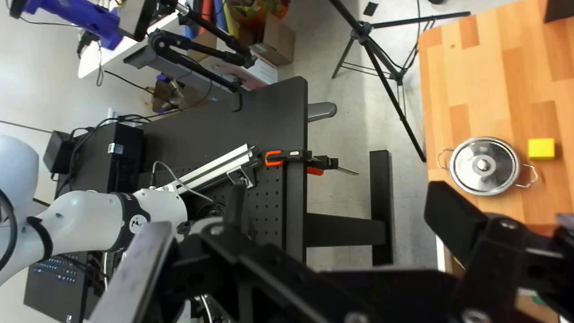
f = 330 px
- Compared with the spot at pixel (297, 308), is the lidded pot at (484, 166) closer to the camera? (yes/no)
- no
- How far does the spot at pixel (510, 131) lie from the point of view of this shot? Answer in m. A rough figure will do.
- 0.53 m
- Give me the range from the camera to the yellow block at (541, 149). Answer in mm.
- 488 mm
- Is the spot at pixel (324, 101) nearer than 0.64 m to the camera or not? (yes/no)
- no
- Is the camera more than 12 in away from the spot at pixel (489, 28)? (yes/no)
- yes
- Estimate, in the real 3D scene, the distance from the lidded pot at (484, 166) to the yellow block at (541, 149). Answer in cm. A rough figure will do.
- 8 cm
